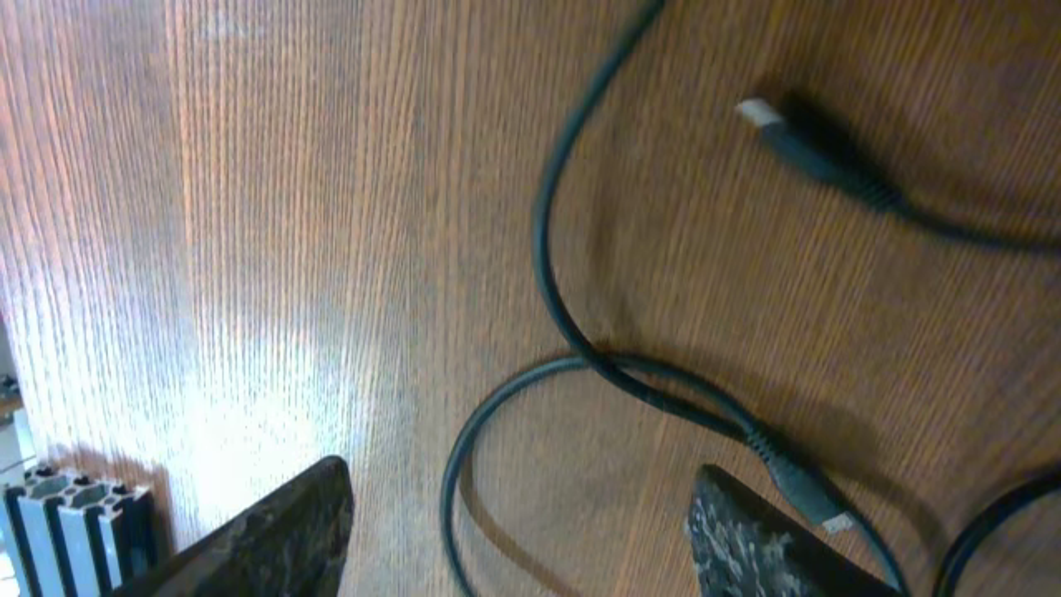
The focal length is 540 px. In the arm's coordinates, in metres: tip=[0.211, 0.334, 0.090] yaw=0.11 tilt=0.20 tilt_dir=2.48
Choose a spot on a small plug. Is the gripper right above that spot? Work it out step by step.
Small plug: at (793, 128)
Spot straight below the gripper: (569, 310)
Error right in the image ≈ 0.064 m
Error up in the image ≈ 0.061 m
Image right, in the arm's axes = (cos(yaw), sin(yaw)) = (cos(0.11), sin(0.11)) = (0.994, 0.110)
Image up, in the arm's axes = (-sin(yaw), cos(yaw)) = (-0.110, 0.994)
Move = error right · image right + error up · image up = 0.064 · (0.994, 0.110) + 0.061 · (-0.110, 0.994) = (0.057, 0.068) m
New position = tip + move = (0.211, 0.334) + (0.057, 0.068) = (0.268, 0.402) m
Length of the move = √(0.057² + 0.068²) = 0.089 m
Lined up (within 0.02 m)? 0.089 ≥ 0.02, so no
